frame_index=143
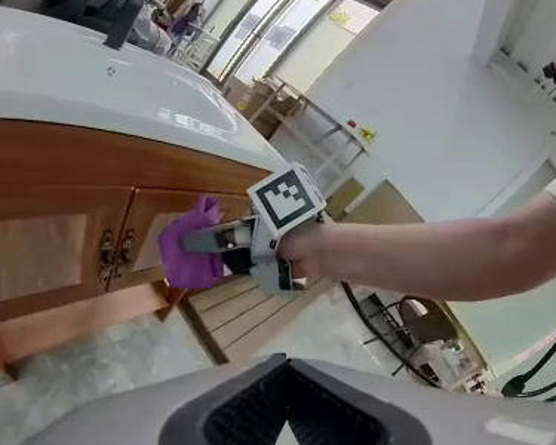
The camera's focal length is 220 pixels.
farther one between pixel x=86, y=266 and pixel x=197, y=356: pixel x=197, y=356
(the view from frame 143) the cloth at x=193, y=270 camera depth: 29.6 centimetres
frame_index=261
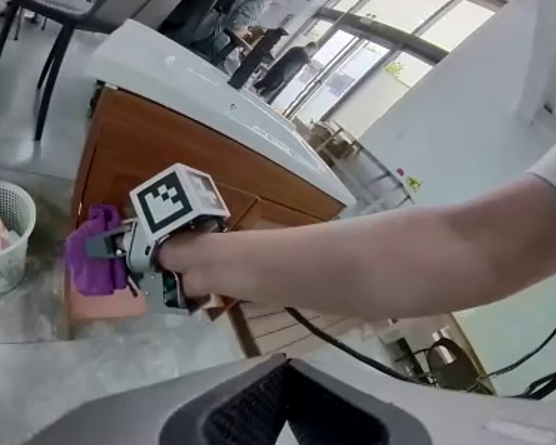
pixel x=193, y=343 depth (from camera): 79.8 centimetres
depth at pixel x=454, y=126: 213.5 centimetres
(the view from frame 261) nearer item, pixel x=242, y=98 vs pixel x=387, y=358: pixel x=242, y=98
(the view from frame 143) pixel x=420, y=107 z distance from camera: 203.7 centimetres
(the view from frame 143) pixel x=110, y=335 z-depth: 63.1 centimetres
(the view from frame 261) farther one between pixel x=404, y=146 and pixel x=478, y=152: pixel x=404, y=146
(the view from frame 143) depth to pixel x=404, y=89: 210.4 centimetres
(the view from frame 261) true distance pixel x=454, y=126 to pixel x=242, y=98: 275.7 centimetres
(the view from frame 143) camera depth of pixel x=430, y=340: 146.0 centimetres
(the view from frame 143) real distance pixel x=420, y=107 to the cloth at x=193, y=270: 271.4 centimetres
